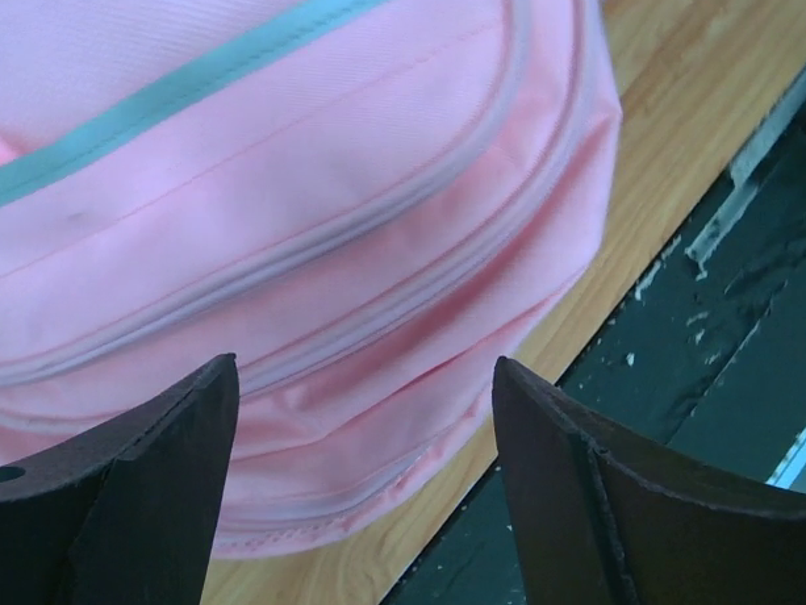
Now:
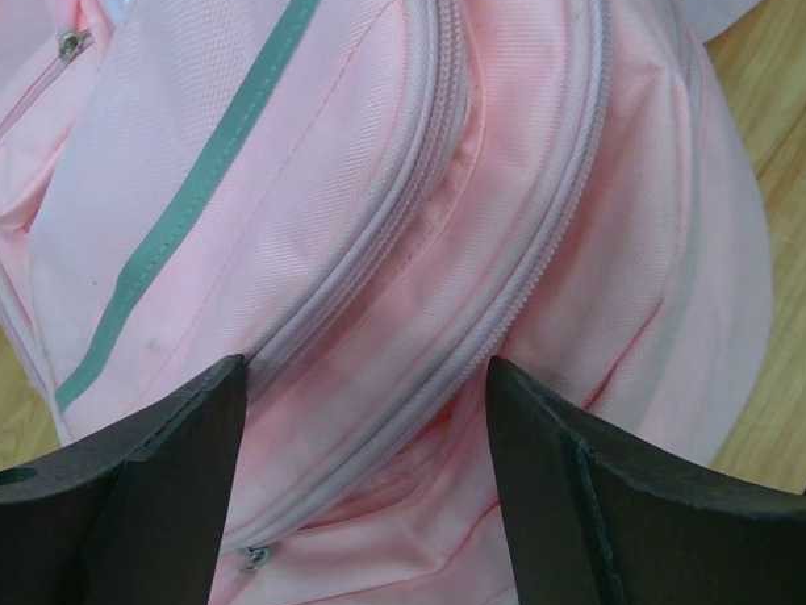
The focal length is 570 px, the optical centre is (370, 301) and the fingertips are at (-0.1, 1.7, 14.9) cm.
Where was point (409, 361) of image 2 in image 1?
[396, 282]
